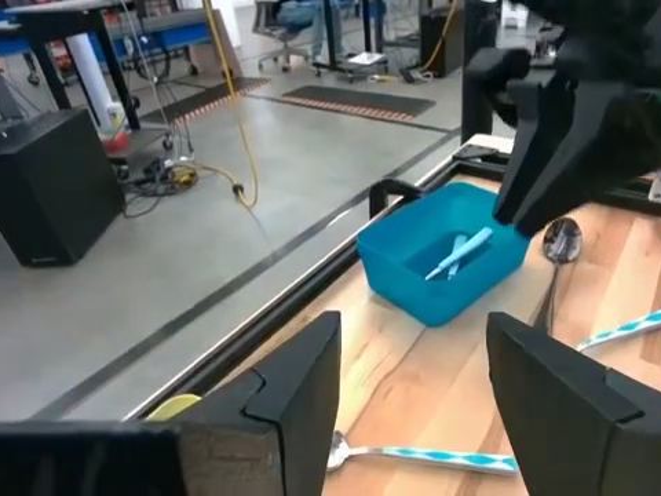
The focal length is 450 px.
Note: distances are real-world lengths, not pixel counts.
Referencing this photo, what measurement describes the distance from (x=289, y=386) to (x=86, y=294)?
221.5 cm

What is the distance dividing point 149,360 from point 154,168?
5.572ft

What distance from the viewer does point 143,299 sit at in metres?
1.94

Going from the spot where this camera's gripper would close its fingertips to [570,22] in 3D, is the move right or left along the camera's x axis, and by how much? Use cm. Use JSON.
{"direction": "right", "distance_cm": 9.5}

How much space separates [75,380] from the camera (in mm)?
1603

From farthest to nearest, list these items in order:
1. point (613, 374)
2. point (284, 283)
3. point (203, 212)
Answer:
point (203, 212) → point (284, 283) → point (613, 374)

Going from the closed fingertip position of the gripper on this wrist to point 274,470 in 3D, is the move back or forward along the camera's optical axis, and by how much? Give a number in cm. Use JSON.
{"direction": "back", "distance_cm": 5.0}

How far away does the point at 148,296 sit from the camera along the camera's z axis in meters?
1.95

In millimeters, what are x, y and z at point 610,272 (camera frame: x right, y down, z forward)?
(321, 28, 479)

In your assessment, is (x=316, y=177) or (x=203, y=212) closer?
(x=203, y=212)

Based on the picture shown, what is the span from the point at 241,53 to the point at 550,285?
495.9 centimetres

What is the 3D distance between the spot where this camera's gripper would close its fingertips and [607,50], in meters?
0.18

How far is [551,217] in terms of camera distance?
215 millimetres

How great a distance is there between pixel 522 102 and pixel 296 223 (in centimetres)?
207.3

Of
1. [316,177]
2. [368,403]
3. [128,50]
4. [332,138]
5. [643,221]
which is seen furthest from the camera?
[128,50]

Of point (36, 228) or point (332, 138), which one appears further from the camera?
point (332, 138)

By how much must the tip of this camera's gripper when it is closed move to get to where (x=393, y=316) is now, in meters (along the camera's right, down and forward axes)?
(0.046, 0.052, 0.360)

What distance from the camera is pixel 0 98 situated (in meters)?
2.27

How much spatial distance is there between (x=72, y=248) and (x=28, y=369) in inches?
26.76

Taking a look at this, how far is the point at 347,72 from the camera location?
4365mm

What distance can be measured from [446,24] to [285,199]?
2.53 metres

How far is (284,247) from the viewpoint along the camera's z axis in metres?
2.14

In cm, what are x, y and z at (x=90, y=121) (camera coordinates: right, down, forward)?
(-119.0, -62.8, 234.4)

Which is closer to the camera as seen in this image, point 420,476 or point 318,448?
point 318,448

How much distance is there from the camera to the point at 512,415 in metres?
0.09

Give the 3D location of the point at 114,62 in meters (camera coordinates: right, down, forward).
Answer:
(-1.410, -1.220, 3.083)

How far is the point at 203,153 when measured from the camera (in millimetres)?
3182
